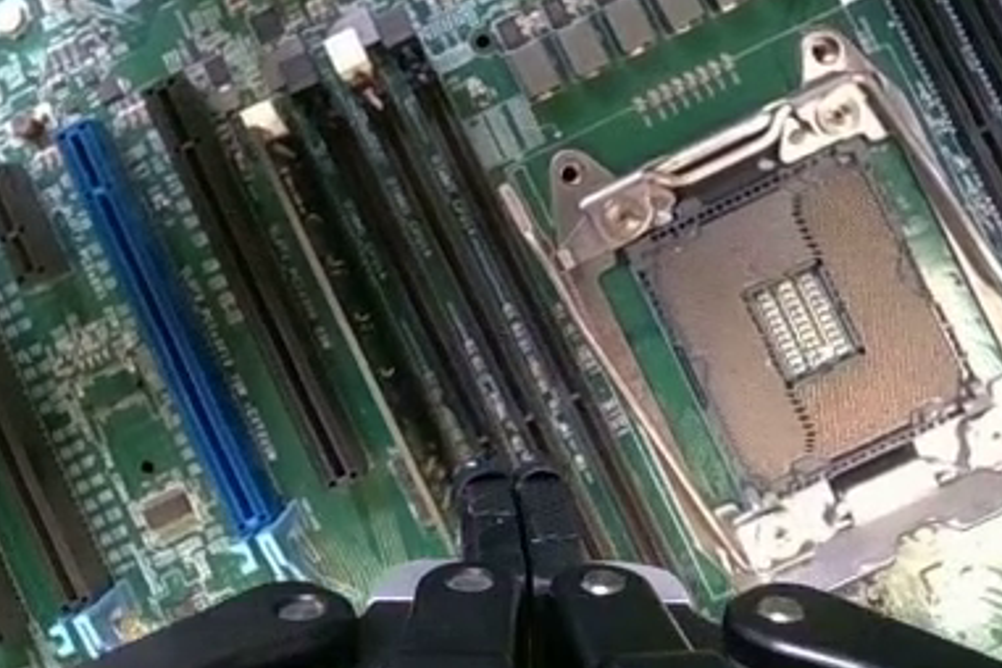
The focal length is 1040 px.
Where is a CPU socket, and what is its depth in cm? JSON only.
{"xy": [806, 316], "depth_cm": 20.5}
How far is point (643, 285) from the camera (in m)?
0.206
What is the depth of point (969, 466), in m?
0.198
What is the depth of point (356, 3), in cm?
21.5
